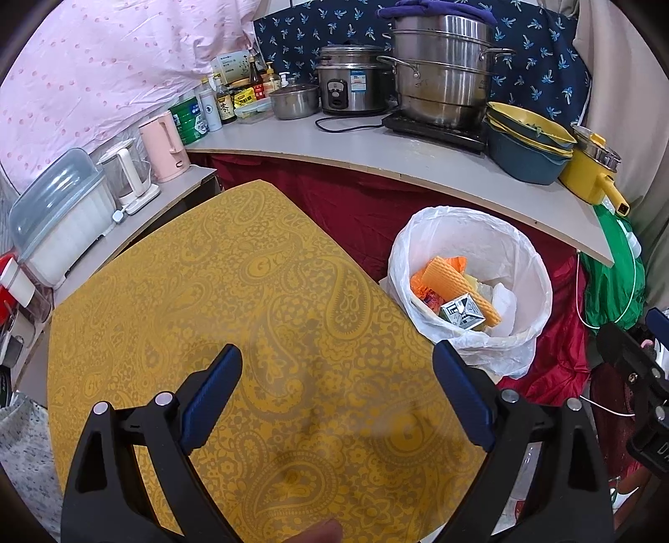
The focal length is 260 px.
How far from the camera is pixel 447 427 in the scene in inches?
8.08

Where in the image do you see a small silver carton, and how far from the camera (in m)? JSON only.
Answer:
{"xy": [462, 313], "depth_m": 0.289}

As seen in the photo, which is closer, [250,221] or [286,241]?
[286,241]

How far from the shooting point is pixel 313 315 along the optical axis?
308 millimetres

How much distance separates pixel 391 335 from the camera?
0.279 meters

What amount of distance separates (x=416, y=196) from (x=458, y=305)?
32.9cm

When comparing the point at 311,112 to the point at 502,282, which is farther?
the point at 311,112

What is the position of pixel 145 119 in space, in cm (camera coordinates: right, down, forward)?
(-74.5, -59.6, 66.6)

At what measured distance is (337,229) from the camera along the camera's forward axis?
81.6cm

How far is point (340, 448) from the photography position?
0.676ft

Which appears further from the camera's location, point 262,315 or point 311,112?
point 311,112

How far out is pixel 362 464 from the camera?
7.62 inches

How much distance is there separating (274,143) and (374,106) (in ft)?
1.185

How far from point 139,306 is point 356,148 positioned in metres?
0.559

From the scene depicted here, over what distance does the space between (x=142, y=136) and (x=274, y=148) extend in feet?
1.681

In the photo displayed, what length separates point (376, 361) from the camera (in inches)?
10.38

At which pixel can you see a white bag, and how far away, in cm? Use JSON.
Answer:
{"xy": [522, 255], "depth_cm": 34.2}

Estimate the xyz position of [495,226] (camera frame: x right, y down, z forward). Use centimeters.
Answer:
(27.2, -7.7, 37.3)

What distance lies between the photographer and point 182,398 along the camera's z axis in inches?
2.72

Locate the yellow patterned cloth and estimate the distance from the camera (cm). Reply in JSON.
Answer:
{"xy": [234, 292], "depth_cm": 34.3}
